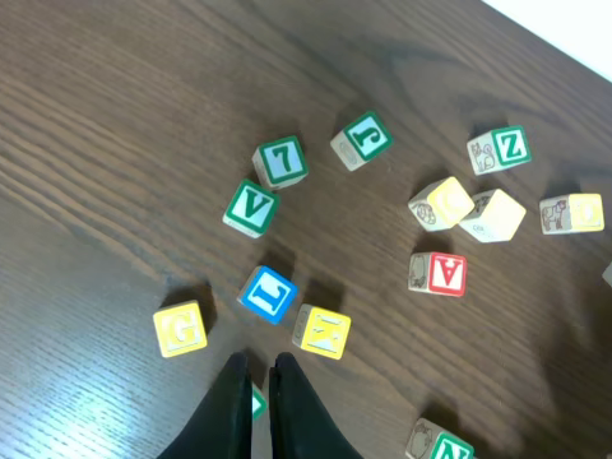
Operator: Direction check: does moving the yellow cube @ (179, 319) to the yellow block @ (583, 203) mean going left or right in the image?
Robot: Right.
Operator: Which way along the image's horizontal axis does the yellow block @ (583, 203) need to go to meet the blue cube @ (269, 293)? Reply with left or right.
Robot: Left.
Operator: In the picture, does the path from the yellow block @ (583, 203) to the yellow cube @ (179, 319) go down or up?
Robot: Down.
